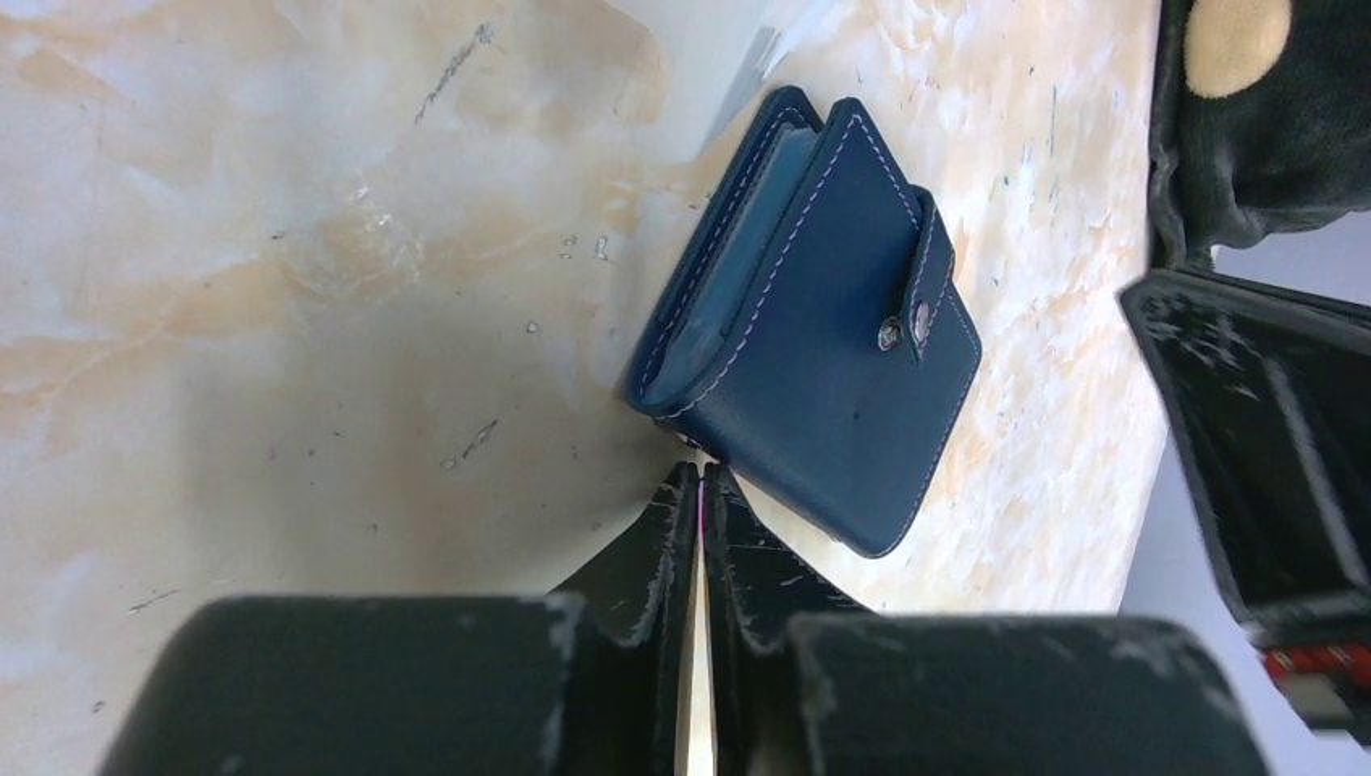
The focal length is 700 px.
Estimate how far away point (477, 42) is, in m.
0.100
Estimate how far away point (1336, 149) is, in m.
0.303
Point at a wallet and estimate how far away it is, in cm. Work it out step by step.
Location: (807, 359)
Edges: (749, 479), (905, 179)
Span in the image = sqrt((905 - 749)**2 + (479 - 179)**2) = 338 px
Real span ~ 7.5 cm
Depth = focal length * real span / span in the image = 700 * 7.5 / 338 = 15.5 cm
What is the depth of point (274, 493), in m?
0.095
